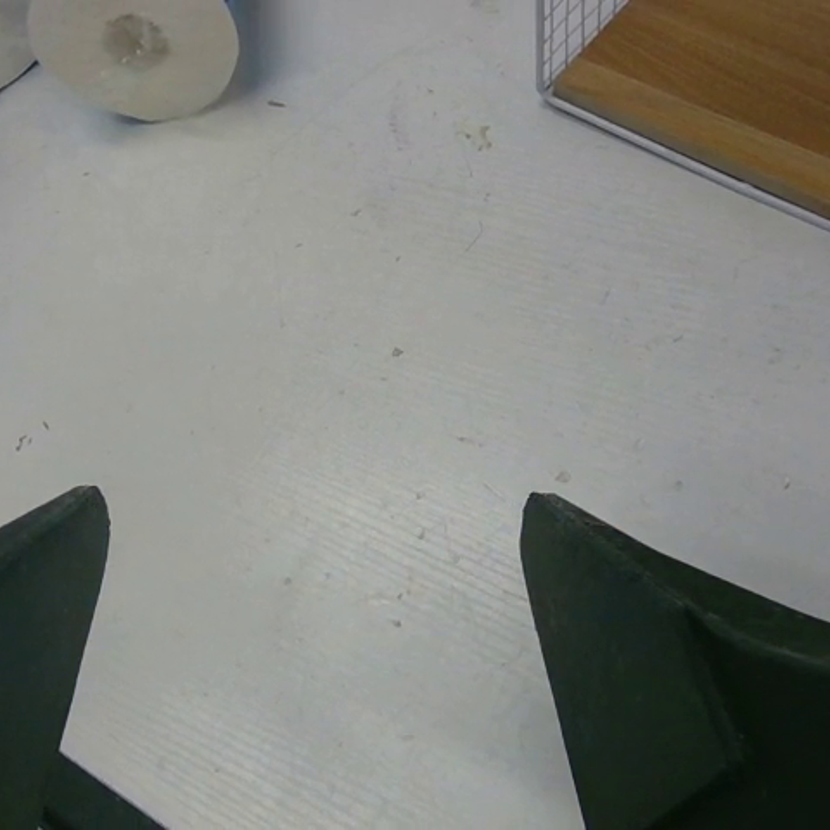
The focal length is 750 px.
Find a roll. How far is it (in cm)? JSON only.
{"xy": [142, 52], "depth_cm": 40.7}
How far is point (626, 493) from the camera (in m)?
0.295
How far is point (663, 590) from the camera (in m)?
0.093
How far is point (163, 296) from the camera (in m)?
0.402
